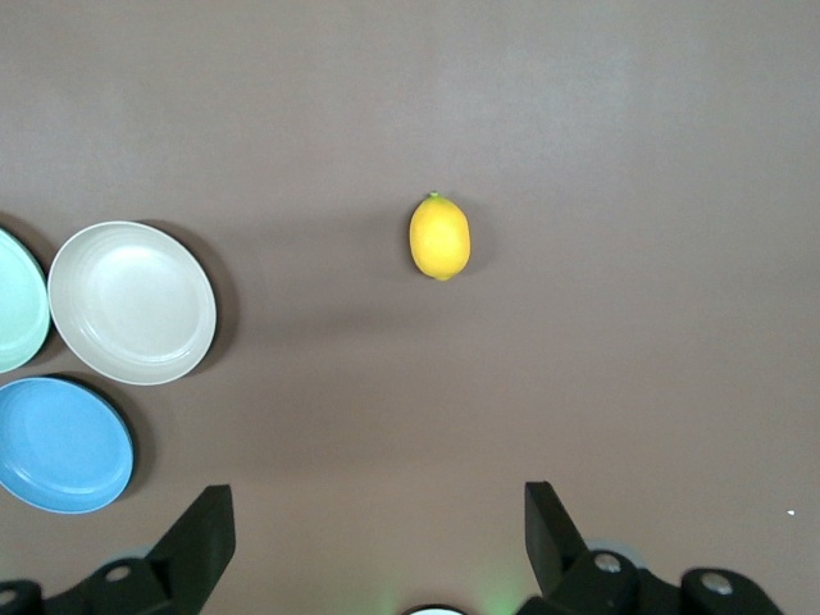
approx. length of the lemon @ (440,229) = 8.9 cm
breadth of the lemon @ (440,229) = 6.3 cm
Euclidean distance the blue plate @ (67,451) to the lemon @ (440,229) = 57.2 cm
less depth (the lemon @ (440,229) vs the blue plate @ (67,451)) = the lemon
